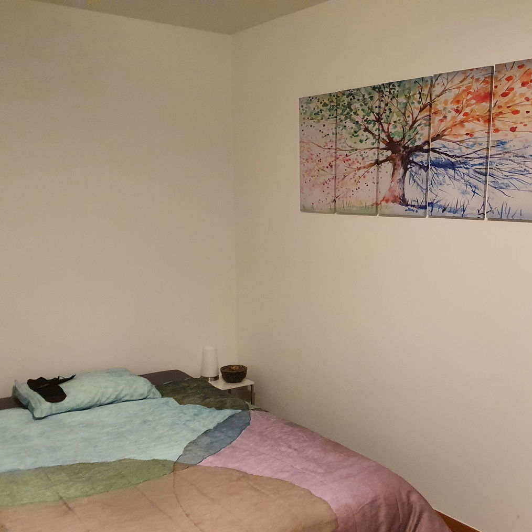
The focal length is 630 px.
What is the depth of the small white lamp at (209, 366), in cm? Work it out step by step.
Edge pixels: (209, 346), (209, 381)
Actual size ≈ 23.4 cm
Size in the image = 381 − 346 = 35 px
Depth = focal length × actual size ÷ size in the image = 630 × 23.4 ÷ 35 = 421.2 cm
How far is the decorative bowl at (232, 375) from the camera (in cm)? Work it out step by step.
Edge pixels: (220, 373), (247, 373)
Actual size ≈ 17.3 cm
Size in the image = 247 − 220 = 27 px
Depth = focal length × actual size ÷ size in the image = 630 × 17.3 ÷ 27 = 403.7 cm
